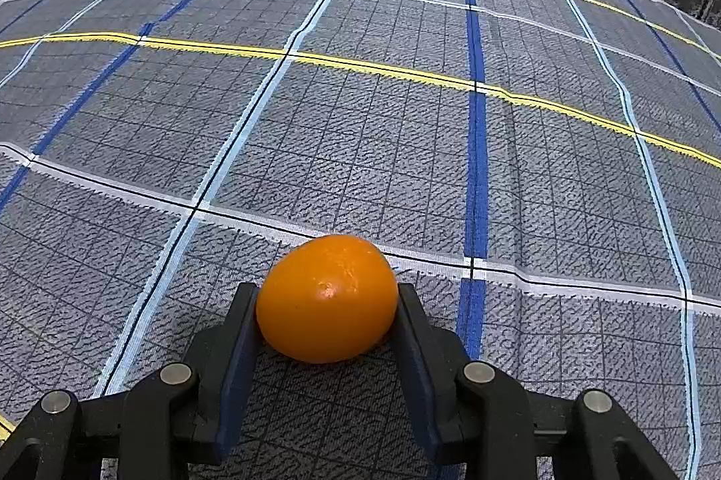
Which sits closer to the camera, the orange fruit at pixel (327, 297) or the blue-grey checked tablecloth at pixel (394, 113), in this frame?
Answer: The orange fruit is nearer.
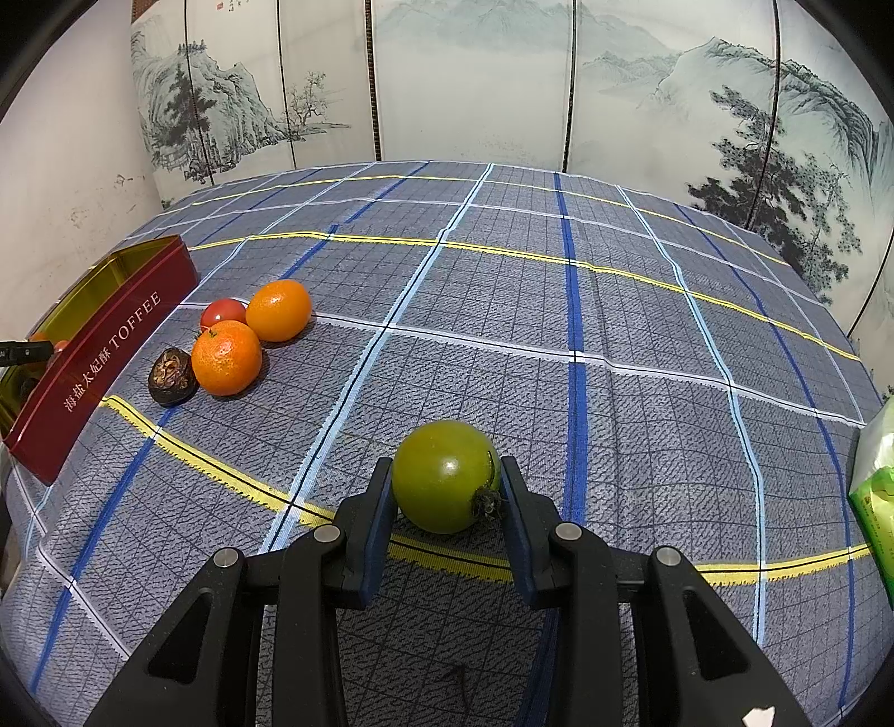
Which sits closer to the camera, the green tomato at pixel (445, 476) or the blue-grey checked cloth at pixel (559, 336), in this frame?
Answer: The green tomato is nearer.
